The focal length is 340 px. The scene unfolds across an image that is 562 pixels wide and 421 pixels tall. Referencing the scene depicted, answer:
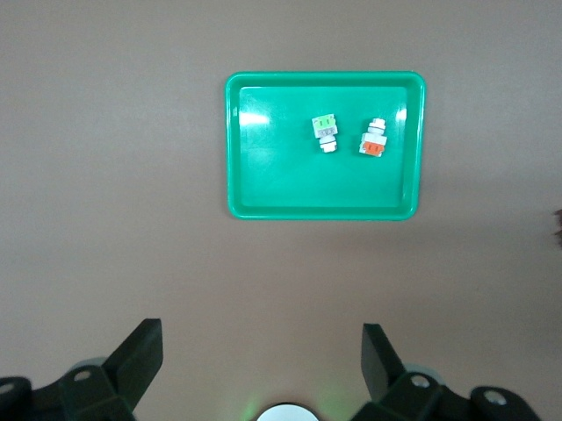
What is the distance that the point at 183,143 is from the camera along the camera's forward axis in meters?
0.614

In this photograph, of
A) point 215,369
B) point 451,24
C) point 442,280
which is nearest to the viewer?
point 451,24

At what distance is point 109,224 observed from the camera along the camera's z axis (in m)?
0.646

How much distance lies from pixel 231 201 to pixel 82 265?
0.330m

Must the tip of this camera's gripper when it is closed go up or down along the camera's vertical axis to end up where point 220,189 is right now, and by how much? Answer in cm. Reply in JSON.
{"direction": "up", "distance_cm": 10.7}

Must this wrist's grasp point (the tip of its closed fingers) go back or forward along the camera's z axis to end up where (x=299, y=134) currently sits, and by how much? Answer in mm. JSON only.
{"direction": "forward", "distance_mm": 443}

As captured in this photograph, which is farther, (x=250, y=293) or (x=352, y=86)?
(x=250, y=293)

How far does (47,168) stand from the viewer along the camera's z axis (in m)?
0.627

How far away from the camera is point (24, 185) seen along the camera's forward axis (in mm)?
634

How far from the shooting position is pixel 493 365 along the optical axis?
2.260ft

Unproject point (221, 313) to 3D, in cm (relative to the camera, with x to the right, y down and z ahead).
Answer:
(-12.4, 19.8, 67.8)

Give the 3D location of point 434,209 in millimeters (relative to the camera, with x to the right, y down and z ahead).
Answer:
(279, -9, 630)

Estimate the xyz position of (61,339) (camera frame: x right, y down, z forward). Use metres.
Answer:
(-0.460, 0.260, 0.696)

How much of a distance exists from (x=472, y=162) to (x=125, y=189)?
64.0 centimetres

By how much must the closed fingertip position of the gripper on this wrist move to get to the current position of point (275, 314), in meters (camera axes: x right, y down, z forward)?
(-0.007, 0.137, 0.512)

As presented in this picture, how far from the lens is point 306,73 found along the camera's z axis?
562 mm

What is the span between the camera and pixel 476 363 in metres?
0.689

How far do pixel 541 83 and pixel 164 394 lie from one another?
935 millimetres

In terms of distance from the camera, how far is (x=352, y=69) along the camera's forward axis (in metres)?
0.585

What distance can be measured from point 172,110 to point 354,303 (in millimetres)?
496

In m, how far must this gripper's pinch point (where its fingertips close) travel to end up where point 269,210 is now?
0.470

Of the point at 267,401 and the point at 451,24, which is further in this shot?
the point at 267,401

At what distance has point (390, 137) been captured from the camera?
605 mm

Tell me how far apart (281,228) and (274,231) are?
0.047ft

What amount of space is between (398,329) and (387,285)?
97 millimetres

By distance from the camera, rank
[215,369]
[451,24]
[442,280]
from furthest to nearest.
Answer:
[215,369] > [442,280] > [451,24]

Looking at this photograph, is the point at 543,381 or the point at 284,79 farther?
the point at 543,381
